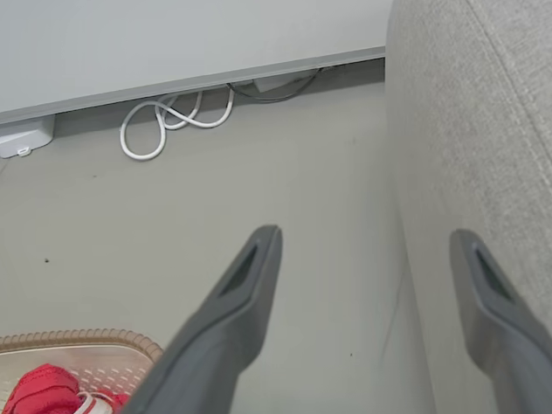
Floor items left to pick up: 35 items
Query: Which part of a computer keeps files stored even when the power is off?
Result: The storage drive
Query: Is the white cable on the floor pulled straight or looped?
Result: Looped loosely
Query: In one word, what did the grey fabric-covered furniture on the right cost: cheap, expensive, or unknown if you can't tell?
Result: Unknown
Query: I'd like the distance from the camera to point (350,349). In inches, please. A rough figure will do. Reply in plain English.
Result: That's 18 inches.
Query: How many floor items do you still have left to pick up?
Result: 35 items
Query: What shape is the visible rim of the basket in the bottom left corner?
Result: Curved, with a rounded corner
